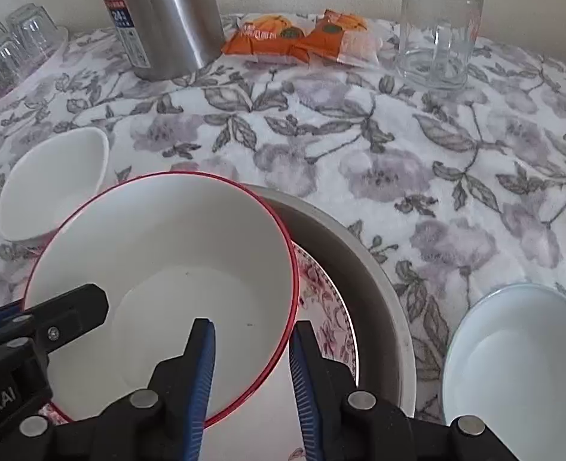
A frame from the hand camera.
Input: Which of the surface at <452, 375> and the surface at <361, 443> is at the greater distance from the camera?
Output: surface at <452, 375>
Input: Who is nearer to the camera, the surface at <352, 458> or the surface at <158, 163>?
Output: surface at <352, 458>
Input: How much distance separates the camera from the surface at <317, 279> (cm)?
Output: 19.4
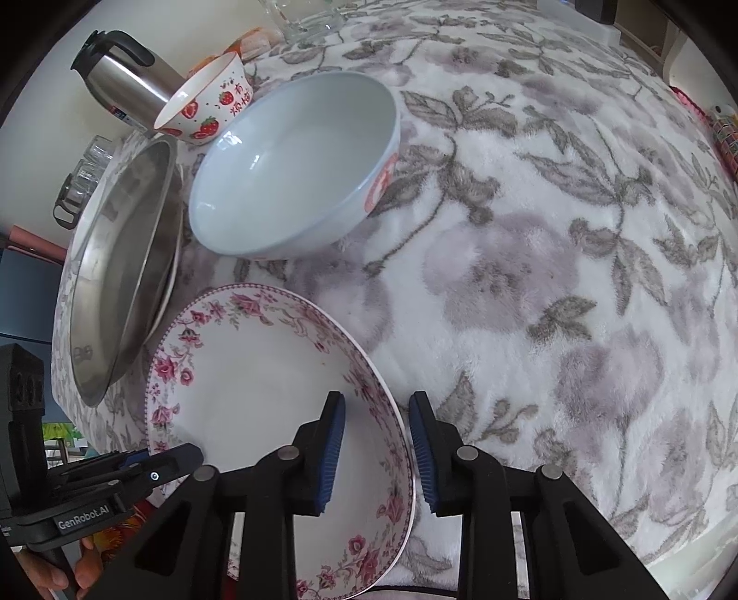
Input: Which of the surface at <141, 362> and the surface at <449, 138> is at the greater distance from the camera?
Output: surface at <141, 362>
Input: Who is nearer to the camera, the surface at <246, 357> or the surface at <494, 341>?
Output: surface at <494, 341>
Input: How much distance separates the camera from the surface at <506, 200> (cm)?
Output: 12.3
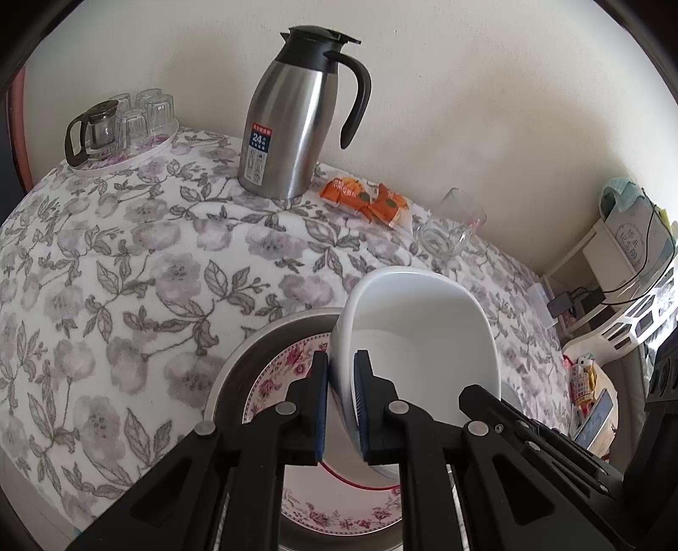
Input: Which of the surface at <496, 174> and the surface at <275, 268> is at the greater distance from the camera?
Output: surface at <496, 174>
Input: Who is nearer to the camera, the surface at <364, 342> or the surface at <225, 296>?
Output: surface at <364, 342>
Input: How much distance separates the camera from the surface at <219, 84> (cm)?
Output: 37.9
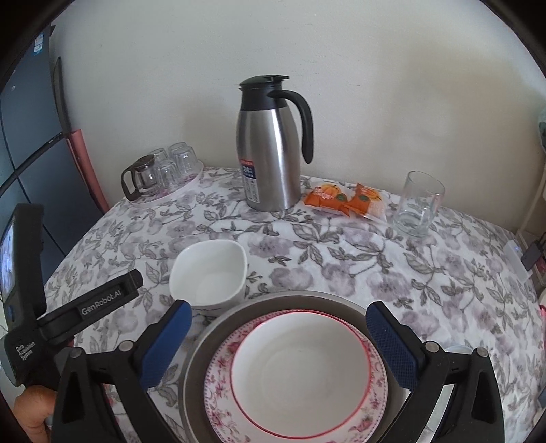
Input: Which of the surface at <392, 203> and the surface at <289, 126> is at the greater distance from the camera?
Output: surface at <392, 203>
Input: Who is nearer to the camera, the surface at <399, 186> or the surface at <283, 227>?
Output: surface at <283, 227>
Input: How much distance separates the camera from the surface at <409, 224> (cm)?
Output: 33.5
